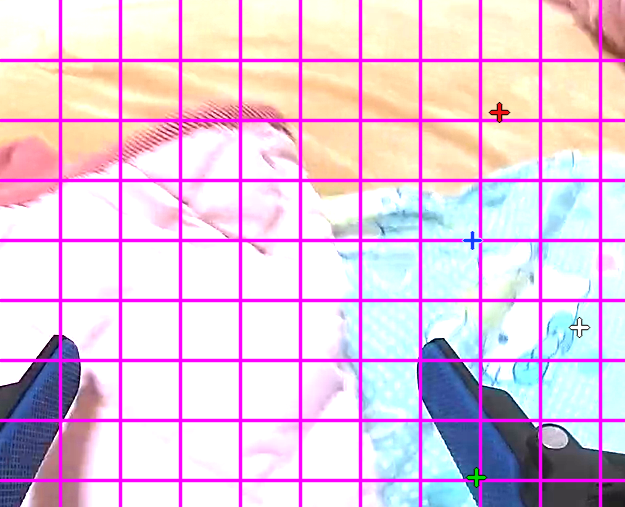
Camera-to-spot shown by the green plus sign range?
8 centimetres
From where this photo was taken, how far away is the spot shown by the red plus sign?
35 centimetres
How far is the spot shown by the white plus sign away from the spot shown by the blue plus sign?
8 centimetres
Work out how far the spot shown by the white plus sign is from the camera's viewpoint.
22 centimetres
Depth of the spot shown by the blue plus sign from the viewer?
25 centimetres
